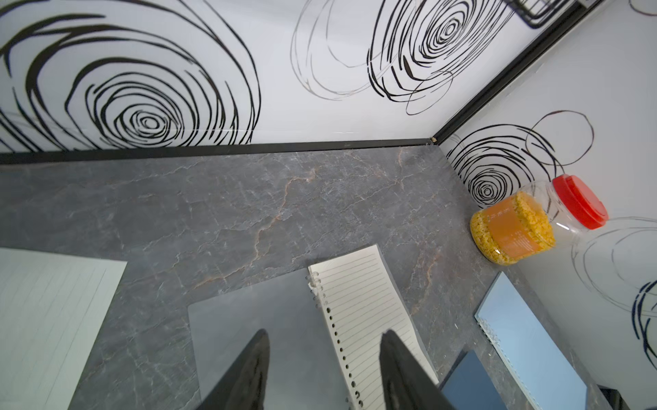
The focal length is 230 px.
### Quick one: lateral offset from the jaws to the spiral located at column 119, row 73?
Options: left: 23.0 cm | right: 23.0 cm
left: 23.0 cm

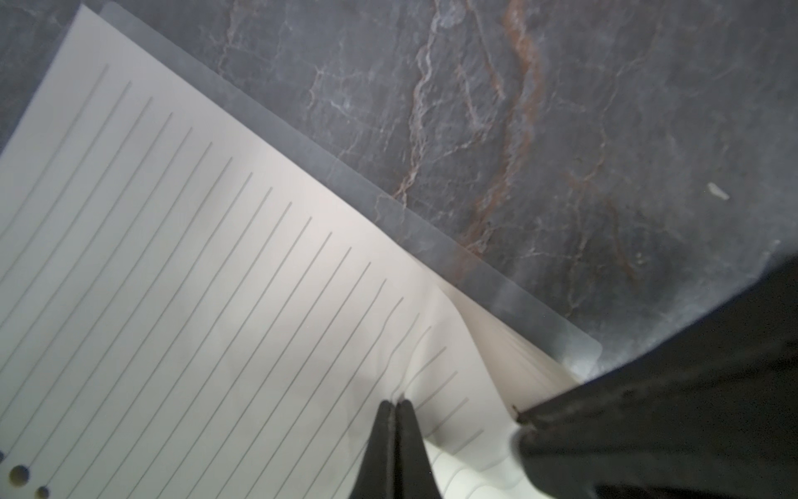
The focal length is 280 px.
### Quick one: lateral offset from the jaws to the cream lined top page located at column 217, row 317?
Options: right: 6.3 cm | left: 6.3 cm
left: 6.3 cm

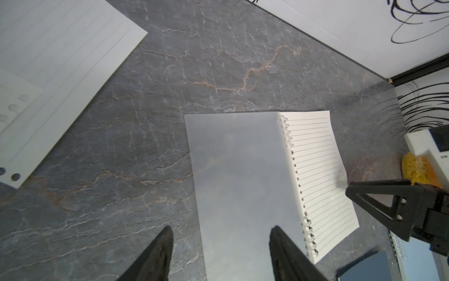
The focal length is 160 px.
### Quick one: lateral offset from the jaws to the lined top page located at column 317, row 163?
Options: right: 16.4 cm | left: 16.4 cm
right: 16.4 cm

